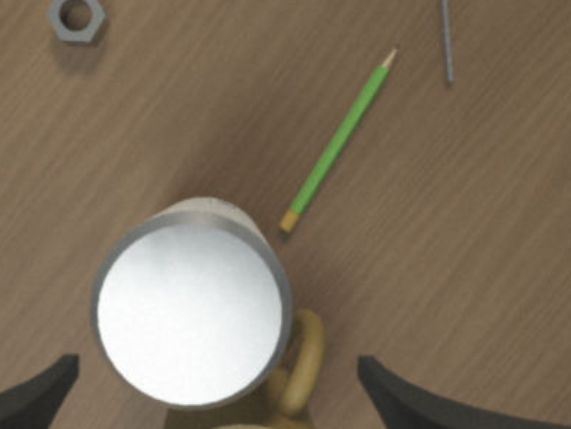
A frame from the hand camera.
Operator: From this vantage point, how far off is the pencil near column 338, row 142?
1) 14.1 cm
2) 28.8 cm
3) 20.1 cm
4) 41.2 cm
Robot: 2
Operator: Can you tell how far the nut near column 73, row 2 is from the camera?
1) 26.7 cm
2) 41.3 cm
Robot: 1
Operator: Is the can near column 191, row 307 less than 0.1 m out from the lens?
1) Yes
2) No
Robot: 2
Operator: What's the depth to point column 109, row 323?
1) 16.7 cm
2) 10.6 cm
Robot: 1
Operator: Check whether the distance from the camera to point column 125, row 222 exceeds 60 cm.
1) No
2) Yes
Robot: 1
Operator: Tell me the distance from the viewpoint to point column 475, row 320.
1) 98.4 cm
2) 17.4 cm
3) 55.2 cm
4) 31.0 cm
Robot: 4
